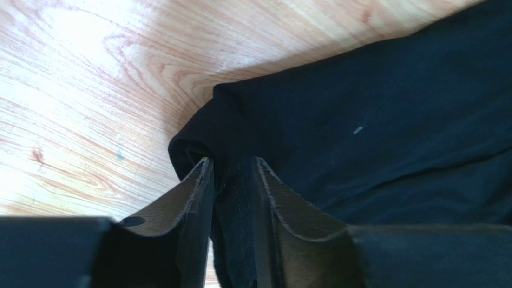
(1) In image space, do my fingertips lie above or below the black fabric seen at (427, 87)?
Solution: Below
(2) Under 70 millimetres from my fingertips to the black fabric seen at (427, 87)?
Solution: No
